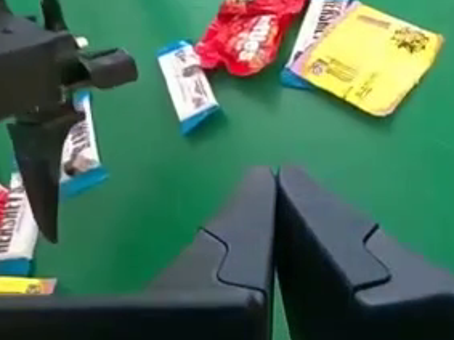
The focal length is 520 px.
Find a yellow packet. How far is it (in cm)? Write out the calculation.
Position in the image: (366, 63)
Endpoints: (326, 34), (417, 81)
Size in pixels = sqrt((417 - 326)^2 + (81 - 34)^2) = 102 px
True size ≈ 7.2 cm
Depth = focal length * true size / size in pixels = 520 * 7.2 / 102 = 36.7 cm
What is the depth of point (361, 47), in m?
0.358
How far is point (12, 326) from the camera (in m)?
0.034
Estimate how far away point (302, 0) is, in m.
0.404
